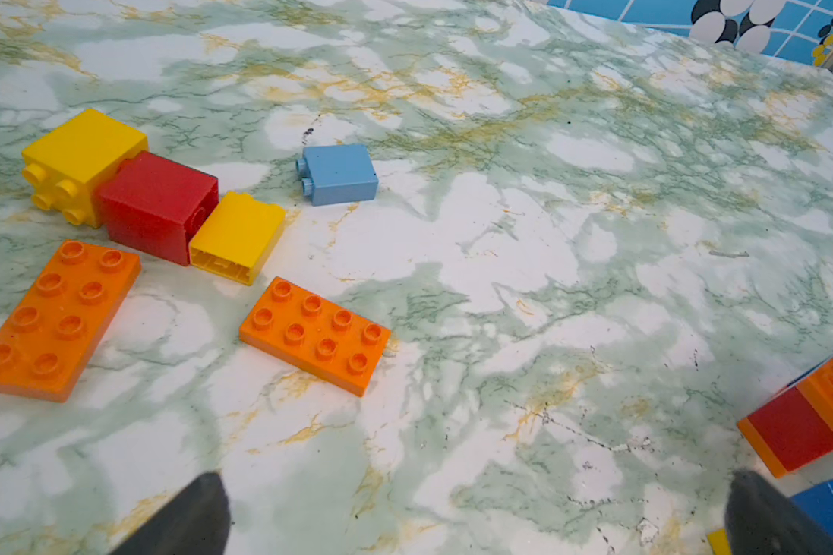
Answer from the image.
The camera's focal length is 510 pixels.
Operator: Left or right of the gripper: the red plastic cube at [156, 201]?
Robot: For the red plastic cube at [156, 201], it's left.
Operator: Tell me the along-axis distance from the gripper's tips to the orange brick at [40, 349].
Robot: 3.8 inches forward.
Operator: How much more forward travel do the fingers need to be level with the red plastic cube at [156, 201]?
Robot: About 6.0 inches along the axis.
Operator: How far must you still advance to be level with the yellow brick at [232, 245]?
Robot: The yellow brick at [232, 245] is 6.2 inches ahead.
